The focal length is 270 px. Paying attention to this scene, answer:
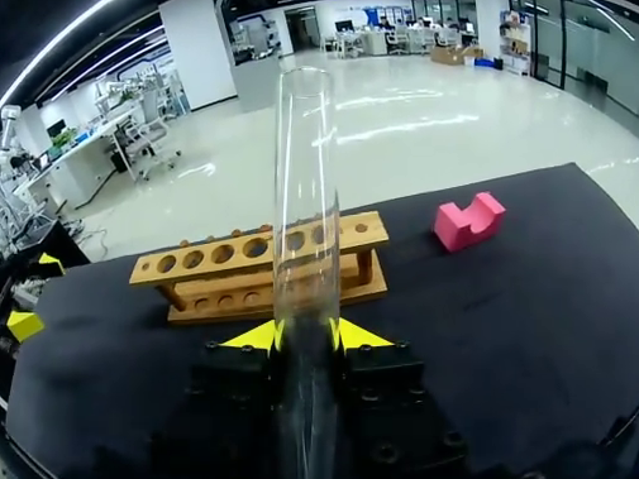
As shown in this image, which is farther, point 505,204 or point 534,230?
point 505,204

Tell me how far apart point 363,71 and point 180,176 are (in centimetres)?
368.4

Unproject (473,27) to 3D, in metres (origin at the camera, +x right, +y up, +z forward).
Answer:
(3.694, 4.914, 3.964)

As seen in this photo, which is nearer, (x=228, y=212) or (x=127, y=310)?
(x=127, y=310)

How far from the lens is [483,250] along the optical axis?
27.2cm

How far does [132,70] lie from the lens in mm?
3811

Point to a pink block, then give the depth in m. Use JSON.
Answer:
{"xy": [468, 219], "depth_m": 0.262}

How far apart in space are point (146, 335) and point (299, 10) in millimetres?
6862

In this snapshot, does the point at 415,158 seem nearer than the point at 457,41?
Yes

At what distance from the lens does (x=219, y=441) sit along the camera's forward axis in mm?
48

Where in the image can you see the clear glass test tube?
(308, 248)

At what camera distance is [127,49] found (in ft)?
11.448

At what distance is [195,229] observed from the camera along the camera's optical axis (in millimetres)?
1680

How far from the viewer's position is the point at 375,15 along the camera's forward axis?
4.710 metres

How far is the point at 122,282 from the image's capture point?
324 millimetres

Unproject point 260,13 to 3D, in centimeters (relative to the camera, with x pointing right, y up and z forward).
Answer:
(-133.0, 508.9, 430.6)

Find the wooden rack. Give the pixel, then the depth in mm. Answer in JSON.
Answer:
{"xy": [262, 260], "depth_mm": 205}

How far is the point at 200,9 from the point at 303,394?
16.963ft

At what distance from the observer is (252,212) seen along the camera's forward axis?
5.615 feet

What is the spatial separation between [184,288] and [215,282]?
0.145 feet
